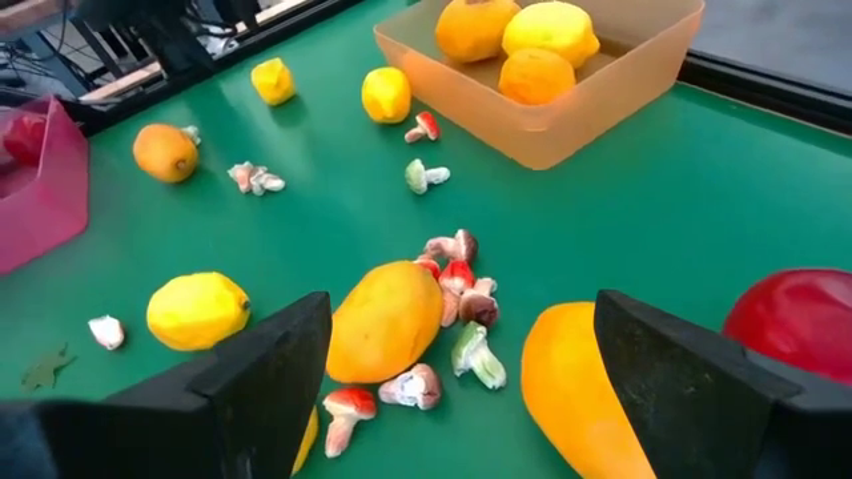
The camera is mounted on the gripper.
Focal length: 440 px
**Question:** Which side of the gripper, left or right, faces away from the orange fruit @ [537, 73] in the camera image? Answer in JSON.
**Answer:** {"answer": "left"}

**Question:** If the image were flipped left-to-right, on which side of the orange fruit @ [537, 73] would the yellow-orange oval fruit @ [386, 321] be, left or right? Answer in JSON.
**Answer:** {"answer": "right"}

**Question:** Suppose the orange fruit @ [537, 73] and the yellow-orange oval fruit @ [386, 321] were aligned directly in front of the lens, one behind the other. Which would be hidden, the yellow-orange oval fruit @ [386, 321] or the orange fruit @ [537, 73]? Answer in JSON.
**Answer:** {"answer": "the orange fruit"}

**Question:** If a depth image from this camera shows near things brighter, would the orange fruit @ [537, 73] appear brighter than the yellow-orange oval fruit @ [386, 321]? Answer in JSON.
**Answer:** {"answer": "no"}

